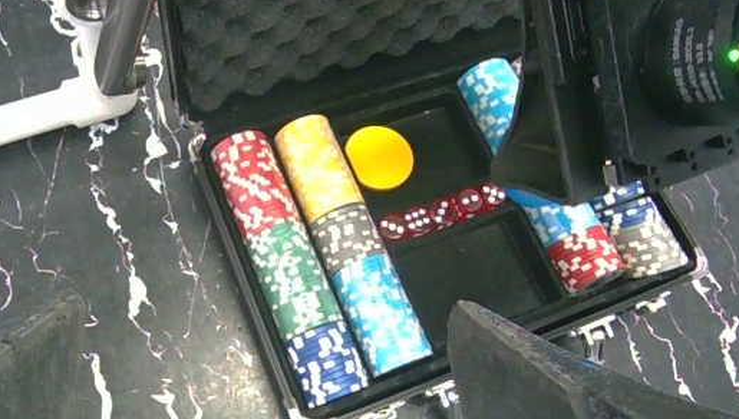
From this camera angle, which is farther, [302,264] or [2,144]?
[2,144]

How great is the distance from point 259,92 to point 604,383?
345mm

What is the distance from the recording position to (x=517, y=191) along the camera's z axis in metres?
0.347

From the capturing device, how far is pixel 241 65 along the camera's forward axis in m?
0.383

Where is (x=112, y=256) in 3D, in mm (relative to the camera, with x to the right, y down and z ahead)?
(-171, 31, 392)

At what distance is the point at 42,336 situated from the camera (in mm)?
114

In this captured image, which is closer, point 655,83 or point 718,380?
point 655,83

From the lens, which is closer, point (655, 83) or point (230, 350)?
point (655, 83)

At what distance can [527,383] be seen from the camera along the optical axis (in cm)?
11.0

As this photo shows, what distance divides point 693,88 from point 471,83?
0.233 metres

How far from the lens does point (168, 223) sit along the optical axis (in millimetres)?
410

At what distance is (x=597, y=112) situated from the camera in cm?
27.6

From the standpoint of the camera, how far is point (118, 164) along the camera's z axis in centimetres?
41.8

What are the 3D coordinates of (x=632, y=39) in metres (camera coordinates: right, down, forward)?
(0.096, -0.063, 0.250)

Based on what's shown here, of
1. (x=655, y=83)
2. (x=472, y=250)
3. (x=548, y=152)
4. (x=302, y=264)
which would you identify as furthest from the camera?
(x=472, y=250)

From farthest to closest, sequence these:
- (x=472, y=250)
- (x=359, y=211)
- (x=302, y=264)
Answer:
(x=472, y=250)
(x=359, y=211)
(x=302, y=264)

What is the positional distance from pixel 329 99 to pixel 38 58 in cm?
22.2

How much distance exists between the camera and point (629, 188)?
1.442 feet

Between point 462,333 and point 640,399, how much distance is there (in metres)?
0.055

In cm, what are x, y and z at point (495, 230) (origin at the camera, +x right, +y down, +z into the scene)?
(8.6, 1.5, 45.2)

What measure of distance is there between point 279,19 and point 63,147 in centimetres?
18.3

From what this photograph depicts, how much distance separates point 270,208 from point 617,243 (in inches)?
9.11

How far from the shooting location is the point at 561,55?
0.857 ft
